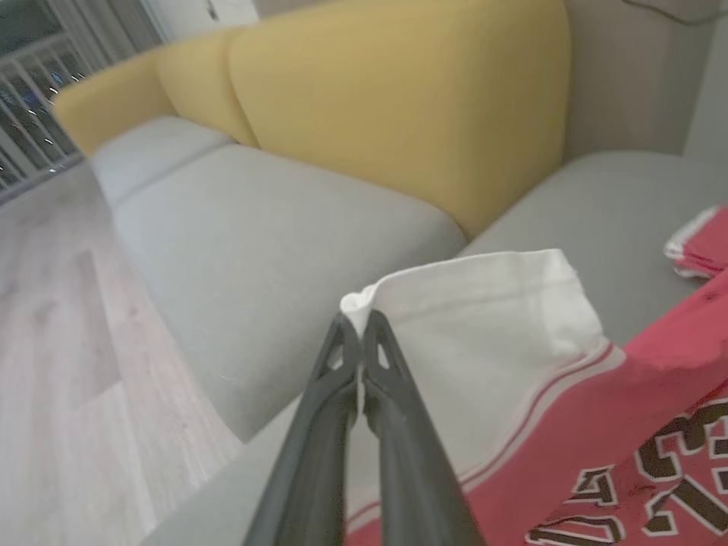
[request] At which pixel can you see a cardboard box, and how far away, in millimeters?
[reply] I don't see a cardboard box.
[request] Where in the image do you see a yellow back cushion, and how far from the camera (in millimeters)?
[reply] x=404, y=114, 747mm
[request] depth from camera for pixel x=381, y=159
[reply] I'd say 890mm.
